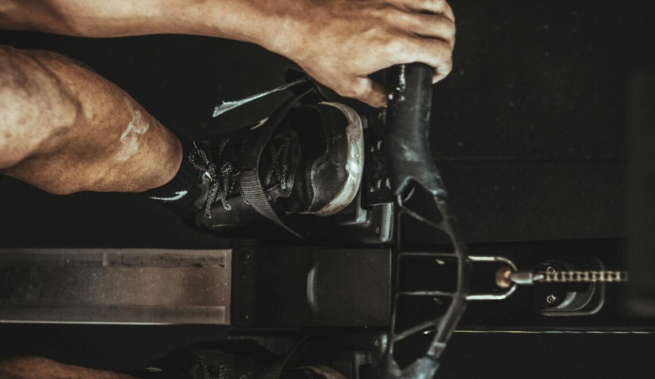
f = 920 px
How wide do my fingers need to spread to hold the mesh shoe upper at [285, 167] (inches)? 3.8 in
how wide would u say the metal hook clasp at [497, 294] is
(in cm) 3.9 cm
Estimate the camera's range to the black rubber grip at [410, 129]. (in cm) 81.0 cm
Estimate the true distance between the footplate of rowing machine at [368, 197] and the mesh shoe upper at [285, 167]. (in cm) 9.4 cm
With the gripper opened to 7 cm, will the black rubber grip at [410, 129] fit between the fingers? yes
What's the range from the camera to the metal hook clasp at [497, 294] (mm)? 837 mm
